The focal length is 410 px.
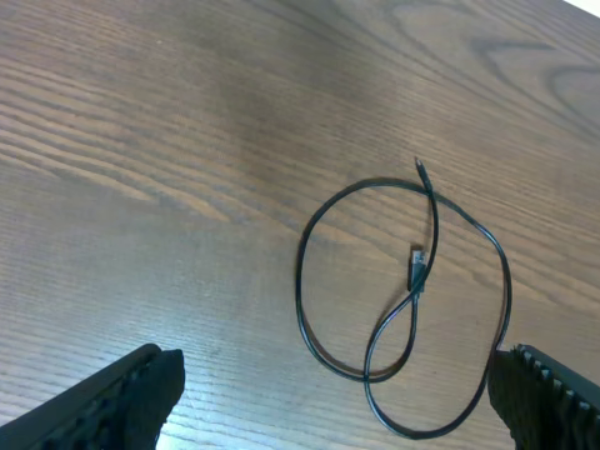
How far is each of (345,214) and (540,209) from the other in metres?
0.220

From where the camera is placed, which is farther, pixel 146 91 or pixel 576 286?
pixel 576 286

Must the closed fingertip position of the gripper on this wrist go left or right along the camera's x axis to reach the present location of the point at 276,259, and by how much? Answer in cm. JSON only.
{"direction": "left", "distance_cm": 2.8}

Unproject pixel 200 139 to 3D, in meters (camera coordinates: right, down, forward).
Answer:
(-0.084, -0.074, 0.359)

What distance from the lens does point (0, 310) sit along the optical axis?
12.69 inches

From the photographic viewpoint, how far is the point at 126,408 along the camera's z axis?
0.269 feet

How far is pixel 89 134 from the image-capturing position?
34.4 cm

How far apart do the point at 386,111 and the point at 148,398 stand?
357 millimetres

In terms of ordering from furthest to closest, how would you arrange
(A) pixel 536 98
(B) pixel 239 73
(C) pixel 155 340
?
(A) pixel 536 98, (B) pixel 239 73, (C) pixel 155 340

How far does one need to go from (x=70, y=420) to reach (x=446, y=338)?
0.370 meters

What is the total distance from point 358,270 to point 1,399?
29.0 cm

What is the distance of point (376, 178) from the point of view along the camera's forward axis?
384mm

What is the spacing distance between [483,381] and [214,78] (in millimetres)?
382

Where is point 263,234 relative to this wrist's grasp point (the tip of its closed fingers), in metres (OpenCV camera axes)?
(-0.040, -0.026, 0.266)

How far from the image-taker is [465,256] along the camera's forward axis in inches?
15.43

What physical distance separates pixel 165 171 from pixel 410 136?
9.02 inches

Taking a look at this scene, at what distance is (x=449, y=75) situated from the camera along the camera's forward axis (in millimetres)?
408

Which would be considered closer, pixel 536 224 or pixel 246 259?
pixel 246 259

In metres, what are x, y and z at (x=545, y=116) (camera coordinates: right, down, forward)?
(0.273, -0.121, 0.425)

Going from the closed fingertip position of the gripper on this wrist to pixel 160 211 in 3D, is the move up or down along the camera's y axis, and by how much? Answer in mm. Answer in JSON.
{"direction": "up", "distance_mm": 45}

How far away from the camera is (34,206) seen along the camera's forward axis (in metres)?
0.333

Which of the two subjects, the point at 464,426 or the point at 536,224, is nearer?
the point at 464,426

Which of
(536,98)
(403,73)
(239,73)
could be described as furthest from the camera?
(536,98)

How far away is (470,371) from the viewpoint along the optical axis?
381 millimetres

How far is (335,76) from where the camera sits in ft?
1.267

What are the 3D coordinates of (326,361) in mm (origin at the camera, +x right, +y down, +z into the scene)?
(24, 121, 357)

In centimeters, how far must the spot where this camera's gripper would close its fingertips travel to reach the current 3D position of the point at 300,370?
27.6
